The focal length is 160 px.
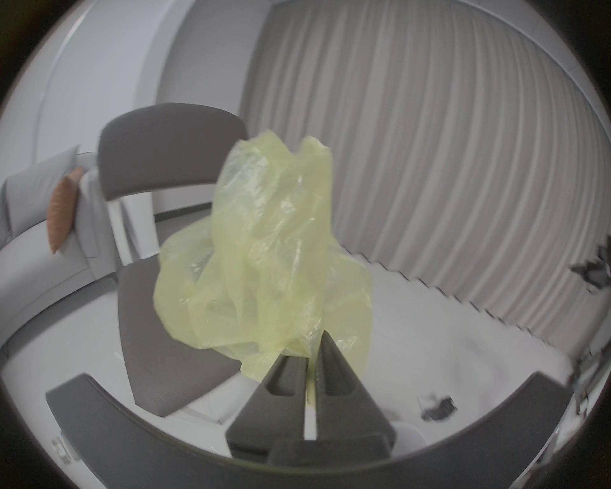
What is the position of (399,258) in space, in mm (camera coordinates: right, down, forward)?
(769, 109, 1228)

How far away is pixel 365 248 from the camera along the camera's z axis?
138.8 cm

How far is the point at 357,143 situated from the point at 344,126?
0.180 meters

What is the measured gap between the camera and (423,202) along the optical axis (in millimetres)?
1020

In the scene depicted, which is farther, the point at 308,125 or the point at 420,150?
the point at 308,125

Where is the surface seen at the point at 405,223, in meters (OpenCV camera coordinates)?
(0.800, -0.176, 1.181)

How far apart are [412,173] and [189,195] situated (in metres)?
2.094

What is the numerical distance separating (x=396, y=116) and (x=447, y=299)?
1.506 m

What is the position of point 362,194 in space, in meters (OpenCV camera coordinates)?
(0.477, -0.427, 1.290)

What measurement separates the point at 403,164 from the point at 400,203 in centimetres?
31.1

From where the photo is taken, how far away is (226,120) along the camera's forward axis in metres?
0.329

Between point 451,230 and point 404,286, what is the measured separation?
0.562m

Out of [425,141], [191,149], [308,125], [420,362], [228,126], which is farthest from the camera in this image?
[308,125]

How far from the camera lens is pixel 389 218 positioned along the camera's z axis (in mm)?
1215

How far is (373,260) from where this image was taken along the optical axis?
135.6 centimetres

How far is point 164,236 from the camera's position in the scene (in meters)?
1.136

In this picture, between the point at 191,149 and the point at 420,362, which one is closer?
the point at 191,149

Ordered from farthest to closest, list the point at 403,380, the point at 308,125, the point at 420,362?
the point at 308,125 → the point at 420,362 → the point at 403,380

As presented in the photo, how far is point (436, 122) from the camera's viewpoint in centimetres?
81.1

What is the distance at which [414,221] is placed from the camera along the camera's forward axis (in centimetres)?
109.7

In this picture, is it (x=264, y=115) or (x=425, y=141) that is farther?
(x=264, y=115)

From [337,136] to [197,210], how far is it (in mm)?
1677

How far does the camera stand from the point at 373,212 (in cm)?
124.5
